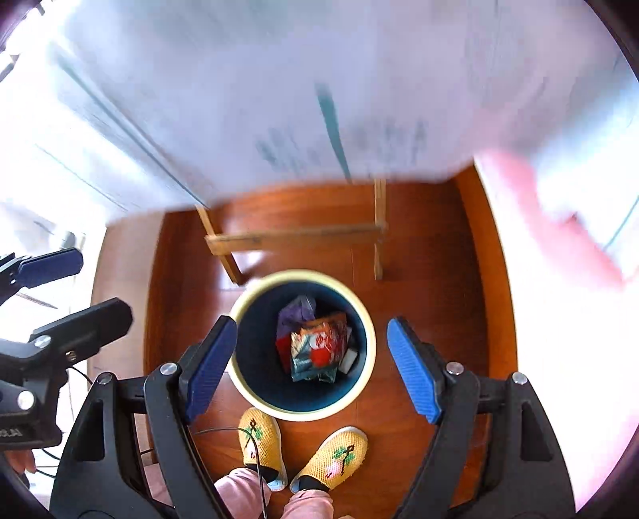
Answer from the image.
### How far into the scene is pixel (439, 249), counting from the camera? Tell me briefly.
Around 62.2 cm.

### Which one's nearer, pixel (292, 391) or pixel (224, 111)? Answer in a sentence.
Pretty sure it's pixel (224, 111).

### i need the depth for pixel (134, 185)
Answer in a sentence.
It's roughly 14.5 cm from the lens.

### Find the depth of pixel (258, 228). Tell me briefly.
75.0 cm or so.

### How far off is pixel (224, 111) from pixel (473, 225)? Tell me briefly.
roughly 52.8 cm

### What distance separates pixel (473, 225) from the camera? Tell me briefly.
Estimated at 45.2 cm.

